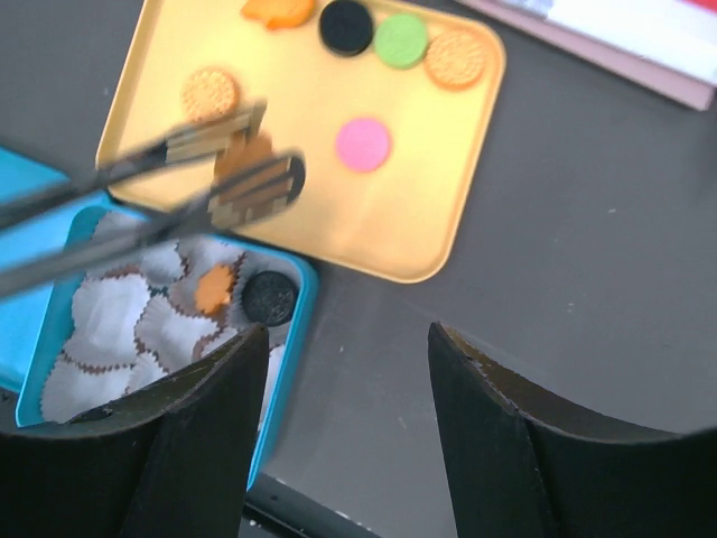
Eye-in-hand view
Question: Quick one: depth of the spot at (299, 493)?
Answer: 0.367 meters

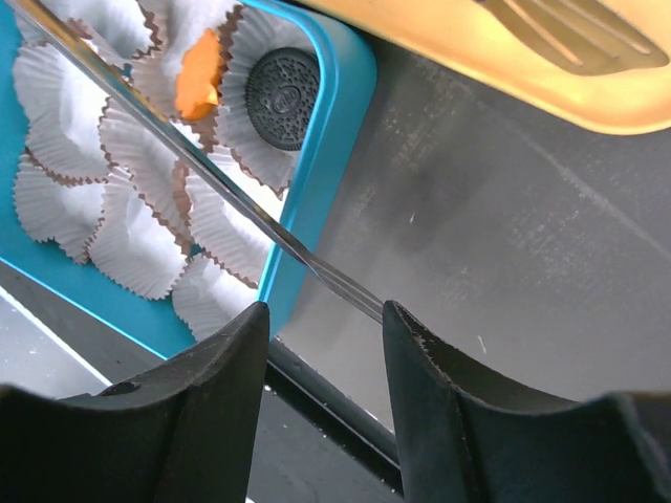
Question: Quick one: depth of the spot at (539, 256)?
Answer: 0.190 meters

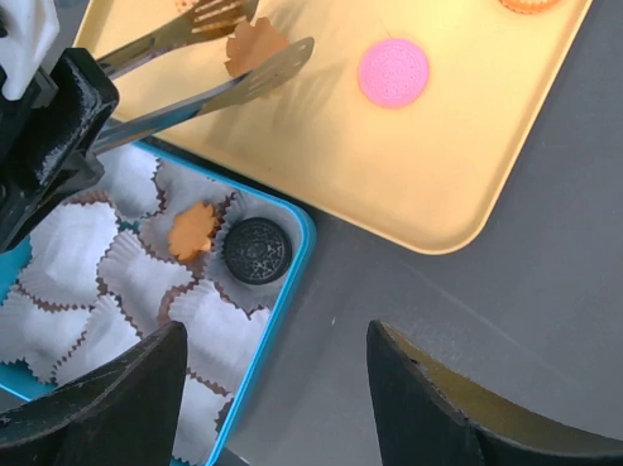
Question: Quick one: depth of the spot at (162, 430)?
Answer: 0.113 meters

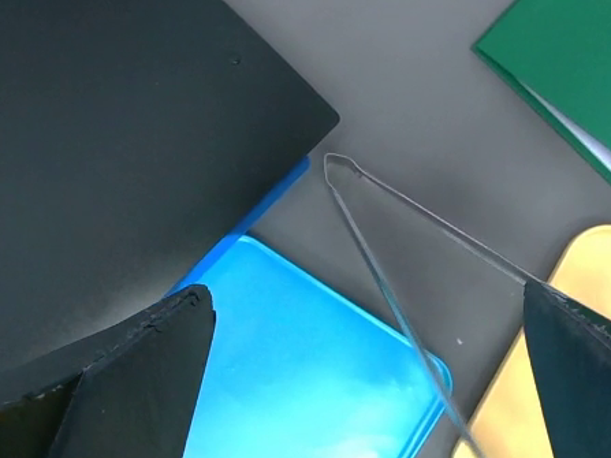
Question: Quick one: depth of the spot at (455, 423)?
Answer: 0.350 meters

